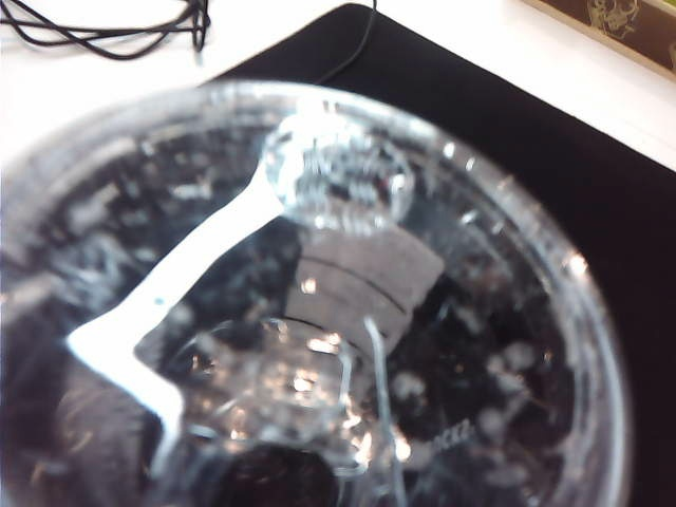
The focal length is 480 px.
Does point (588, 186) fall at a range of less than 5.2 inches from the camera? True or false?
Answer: false
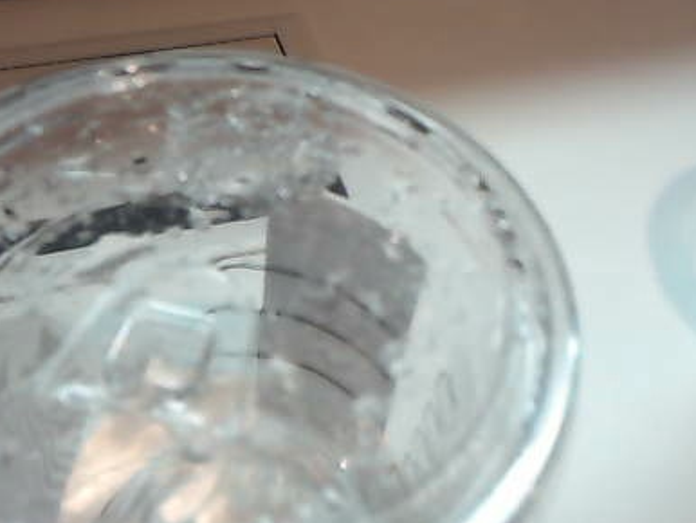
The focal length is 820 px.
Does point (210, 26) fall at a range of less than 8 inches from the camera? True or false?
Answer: false
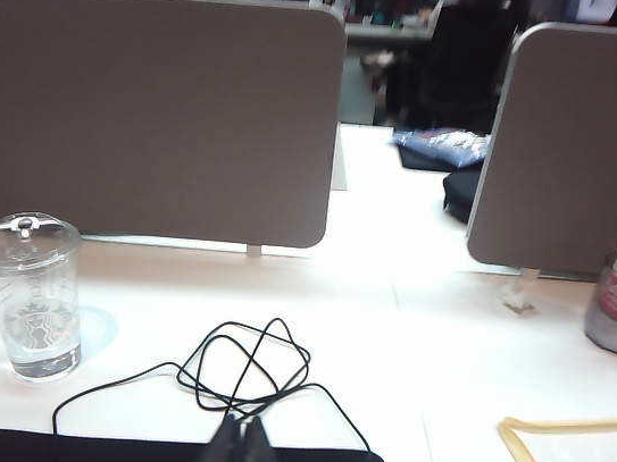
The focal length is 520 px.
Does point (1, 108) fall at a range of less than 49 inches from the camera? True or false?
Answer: true
